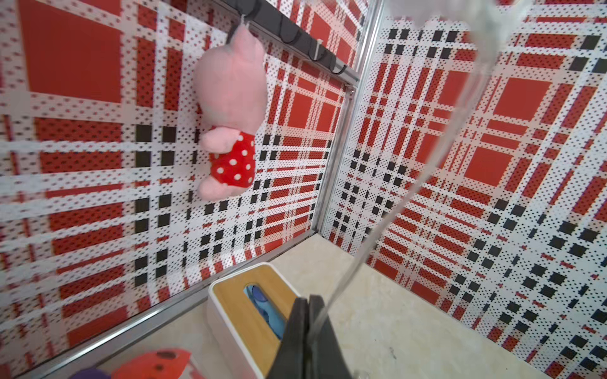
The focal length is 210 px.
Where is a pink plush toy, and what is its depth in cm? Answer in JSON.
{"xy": [230, 73], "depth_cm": 23.6}
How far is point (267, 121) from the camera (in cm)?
43.5
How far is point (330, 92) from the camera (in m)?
0.565
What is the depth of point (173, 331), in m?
0.331
